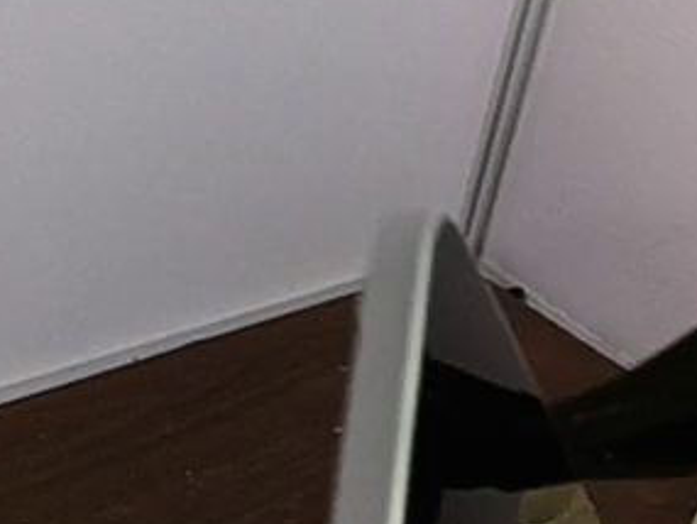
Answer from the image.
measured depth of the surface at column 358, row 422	8.8cm
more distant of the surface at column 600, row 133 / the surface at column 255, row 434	The surface at column 600, row 133
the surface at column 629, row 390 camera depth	15.9cm
